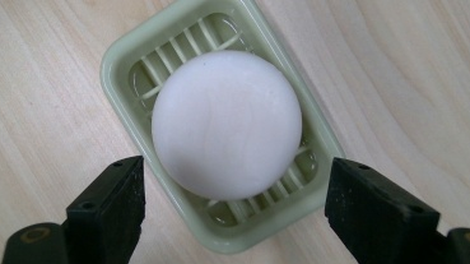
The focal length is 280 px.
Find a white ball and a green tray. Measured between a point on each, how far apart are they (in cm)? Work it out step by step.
White ball: pixel (226, 112), depth: about 11.3 cm
Green tray: pixel (200, 27), depth: about 14.4 cm
Gap in the image plane: about 5.0 cm
Depth gap = 14.4 - 11.3 = 3.1 cm
Straight-line distance = sqrt(gap in the image plane^2 + depth gap^2) = sqrt(5.0^2 + 3.1^2) = 5.9 cm
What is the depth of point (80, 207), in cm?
6.5
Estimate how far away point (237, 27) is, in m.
0.138
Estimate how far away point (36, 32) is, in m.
0.167
